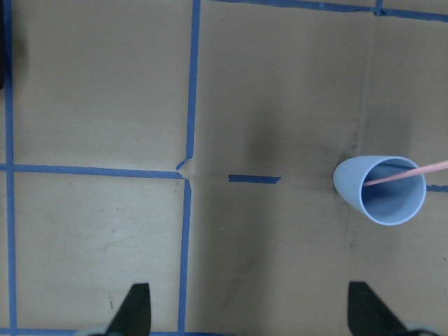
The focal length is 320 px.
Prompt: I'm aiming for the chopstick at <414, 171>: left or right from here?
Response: right

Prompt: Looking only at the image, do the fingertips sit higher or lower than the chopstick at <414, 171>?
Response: Lower.

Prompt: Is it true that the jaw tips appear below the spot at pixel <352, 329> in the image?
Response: Nope.

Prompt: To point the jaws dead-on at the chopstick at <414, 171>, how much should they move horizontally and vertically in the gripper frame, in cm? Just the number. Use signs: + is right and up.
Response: [19.1, 3.5]

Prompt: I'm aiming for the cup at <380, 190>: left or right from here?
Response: right

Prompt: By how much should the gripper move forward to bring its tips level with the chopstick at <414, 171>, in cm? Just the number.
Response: 19.4

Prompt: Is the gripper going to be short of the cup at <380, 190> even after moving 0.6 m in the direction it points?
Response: Nope.

